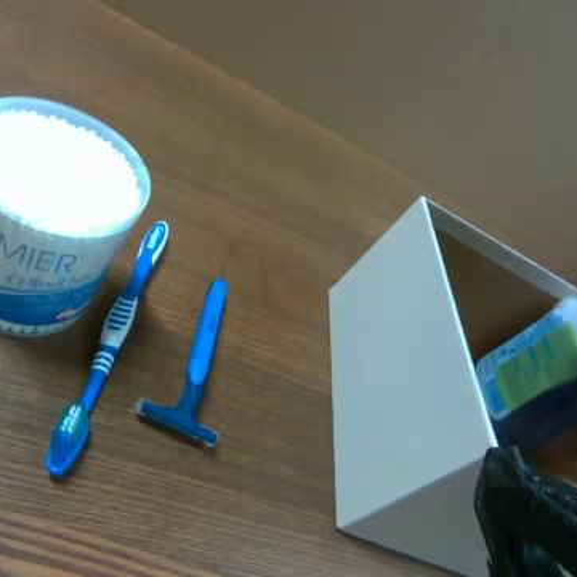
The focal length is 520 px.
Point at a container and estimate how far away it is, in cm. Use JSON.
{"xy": [24, 271], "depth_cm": 21.6}
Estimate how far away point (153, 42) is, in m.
0.53
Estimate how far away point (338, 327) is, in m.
0.36
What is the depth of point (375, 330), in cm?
31.2
